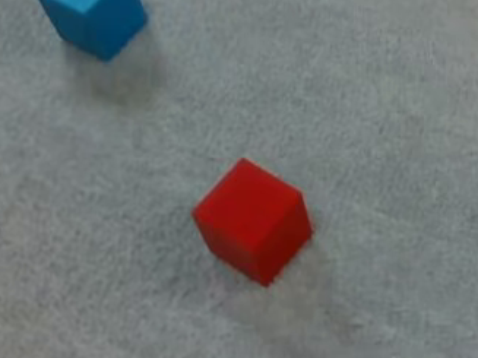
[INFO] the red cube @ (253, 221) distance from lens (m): 0.421
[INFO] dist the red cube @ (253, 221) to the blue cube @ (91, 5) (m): 0.186
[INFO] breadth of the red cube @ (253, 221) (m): 0.053
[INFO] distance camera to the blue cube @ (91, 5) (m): 0.512
